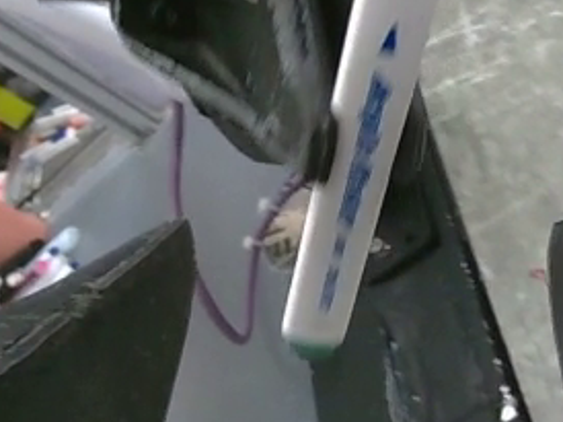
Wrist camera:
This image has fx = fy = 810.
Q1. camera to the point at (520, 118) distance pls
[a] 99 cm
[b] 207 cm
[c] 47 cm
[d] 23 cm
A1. [c]

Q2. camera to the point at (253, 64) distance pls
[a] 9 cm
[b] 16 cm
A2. [b]

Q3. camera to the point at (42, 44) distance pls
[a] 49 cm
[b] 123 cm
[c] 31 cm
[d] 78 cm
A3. [d]

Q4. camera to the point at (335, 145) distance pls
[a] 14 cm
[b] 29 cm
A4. [a]

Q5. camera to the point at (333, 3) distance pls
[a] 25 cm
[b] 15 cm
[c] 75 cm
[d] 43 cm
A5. [b]

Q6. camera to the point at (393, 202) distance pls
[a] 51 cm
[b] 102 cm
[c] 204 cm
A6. [a]

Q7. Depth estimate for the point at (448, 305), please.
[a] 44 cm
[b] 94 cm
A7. [a]

